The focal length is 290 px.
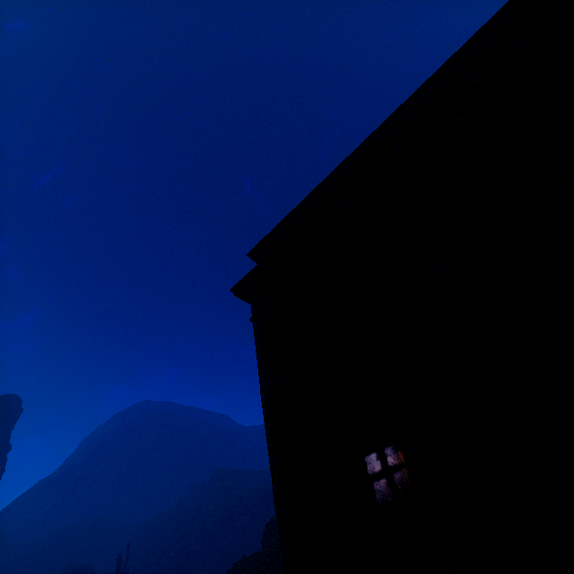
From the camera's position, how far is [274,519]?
2548 cm

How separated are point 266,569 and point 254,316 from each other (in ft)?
66.8

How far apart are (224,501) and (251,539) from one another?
406 inches

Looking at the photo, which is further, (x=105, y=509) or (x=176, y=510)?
(x=105, y=509)

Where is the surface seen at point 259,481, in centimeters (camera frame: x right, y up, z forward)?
(-639, -4533, 6700)

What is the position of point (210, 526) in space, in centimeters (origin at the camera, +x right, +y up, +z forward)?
(-1328, -4156, 4972)

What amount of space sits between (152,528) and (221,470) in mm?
15598

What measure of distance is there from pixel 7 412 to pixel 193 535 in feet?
146

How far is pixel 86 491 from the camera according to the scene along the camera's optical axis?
257ft

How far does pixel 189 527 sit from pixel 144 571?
26.3ft

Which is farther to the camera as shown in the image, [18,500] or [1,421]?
[18,500]

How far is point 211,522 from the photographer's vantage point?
50.5 meters

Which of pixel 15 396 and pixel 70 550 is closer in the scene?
pixel 70 550

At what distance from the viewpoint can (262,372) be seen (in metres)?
6.19

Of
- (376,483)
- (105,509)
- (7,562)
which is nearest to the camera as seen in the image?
(376,483)

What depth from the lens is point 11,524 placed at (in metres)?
67.8

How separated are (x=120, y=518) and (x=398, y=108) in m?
97.3

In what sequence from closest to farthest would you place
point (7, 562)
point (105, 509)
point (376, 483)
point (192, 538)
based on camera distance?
point (376, 483), point (192, 538), point (7, 562), point (105, 509)

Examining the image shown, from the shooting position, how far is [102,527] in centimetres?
5984

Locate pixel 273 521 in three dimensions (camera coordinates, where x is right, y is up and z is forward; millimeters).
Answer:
(-1153, -20787, 25438)

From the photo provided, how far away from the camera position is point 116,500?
250 ft

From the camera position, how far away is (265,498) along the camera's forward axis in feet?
176

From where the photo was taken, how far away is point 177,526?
52312 millimetres
